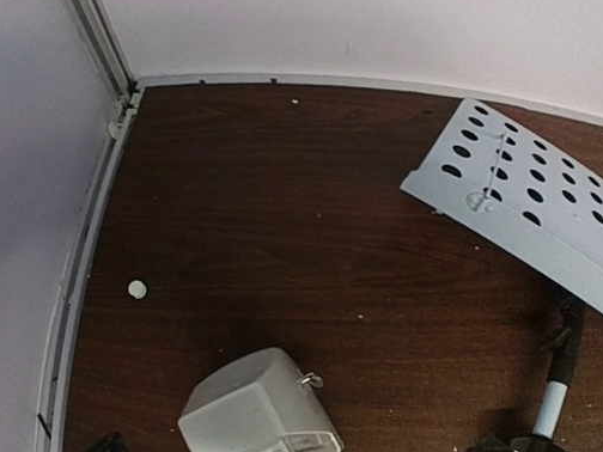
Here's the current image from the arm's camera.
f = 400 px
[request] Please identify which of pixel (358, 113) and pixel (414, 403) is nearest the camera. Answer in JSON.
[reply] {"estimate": "pixel (414, 403)"}
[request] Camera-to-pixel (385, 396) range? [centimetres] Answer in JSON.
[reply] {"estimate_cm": 32.7}
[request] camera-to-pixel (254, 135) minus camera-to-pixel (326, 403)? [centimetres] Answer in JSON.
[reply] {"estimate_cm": 13.0}
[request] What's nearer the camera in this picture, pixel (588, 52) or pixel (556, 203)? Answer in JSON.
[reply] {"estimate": "pixel (556, 203)"}
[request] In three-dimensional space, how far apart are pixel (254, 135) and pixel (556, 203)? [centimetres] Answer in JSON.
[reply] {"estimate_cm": 33.7}
